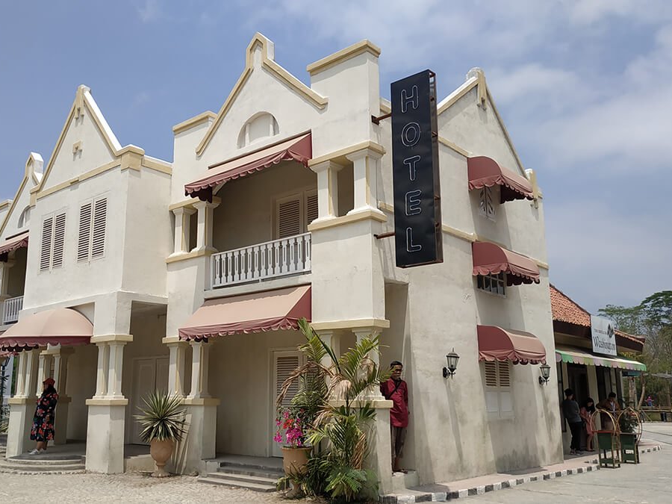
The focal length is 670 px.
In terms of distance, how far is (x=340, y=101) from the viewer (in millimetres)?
12811

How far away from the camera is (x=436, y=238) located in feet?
37.0

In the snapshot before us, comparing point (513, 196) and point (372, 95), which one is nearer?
point (372, 95)

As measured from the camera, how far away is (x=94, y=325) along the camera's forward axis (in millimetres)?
14907

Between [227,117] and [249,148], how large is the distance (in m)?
1.16

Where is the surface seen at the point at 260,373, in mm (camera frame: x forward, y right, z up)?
(14916, -1692, -2713)

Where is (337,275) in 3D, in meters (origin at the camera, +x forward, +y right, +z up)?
(11.95, 0.03, -0.41)

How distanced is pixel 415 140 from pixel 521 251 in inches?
255

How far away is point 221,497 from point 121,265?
5.88 meters

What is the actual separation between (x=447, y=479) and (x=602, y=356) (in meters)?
11.3

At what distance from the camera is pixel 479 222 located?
15.4 meters

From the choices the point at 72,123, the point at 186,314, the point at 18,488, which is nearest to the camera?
the point at 18,488

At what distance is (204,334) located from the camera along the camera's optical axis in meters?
13.1

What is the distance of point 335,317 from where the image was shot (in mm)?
11796

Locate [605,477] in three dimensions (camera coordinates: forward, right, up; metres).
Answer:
(13.87, 5.41, -4.53)

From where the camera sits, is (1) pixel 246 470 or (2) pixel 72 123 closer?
(1) pixel 246 470

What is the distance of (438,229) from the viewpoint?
37.2ft

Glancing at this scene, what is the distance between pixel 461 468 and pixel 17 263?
16.0m

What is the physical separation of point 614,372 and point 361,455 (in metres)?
15.9

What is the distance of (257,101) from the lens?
14445 mm

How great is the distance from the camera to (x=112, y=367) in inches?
569

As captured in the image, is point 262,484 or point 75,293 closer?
point 262,484

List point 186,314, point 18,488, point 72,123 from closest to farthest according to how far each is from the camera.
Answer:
point 18,488 → point 186,314 → point 72,123
